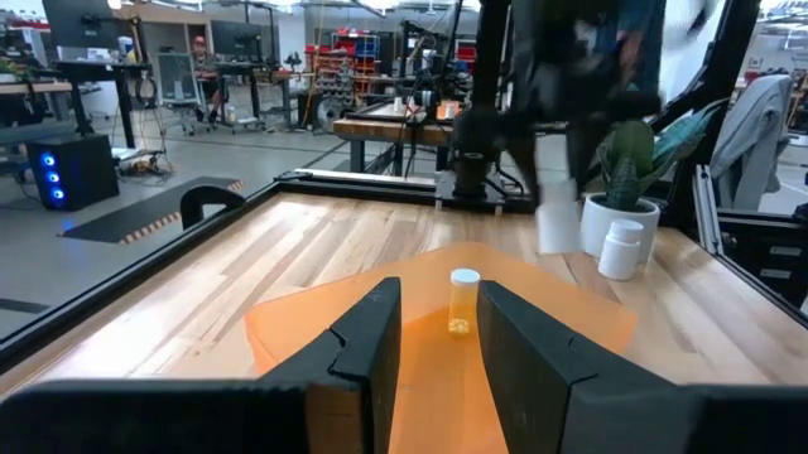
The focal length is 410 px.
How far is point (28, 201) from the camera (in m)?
3.193
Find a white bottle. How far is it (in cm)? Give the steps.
Pixel: (621, 245)
Edge pixels: (614, 279), (628, 220)
Size in pixels = sqrt((628 - 614)**2 + (279 - 220)**2) = 61 px
Actual size ~ 7.8 cm
Depth = focal length * actual size / size in pixels = 410 * 7.8 / 61 = 52.4 cm
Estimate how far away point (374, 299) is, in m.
0.093
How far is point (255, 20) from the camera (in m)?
4.678
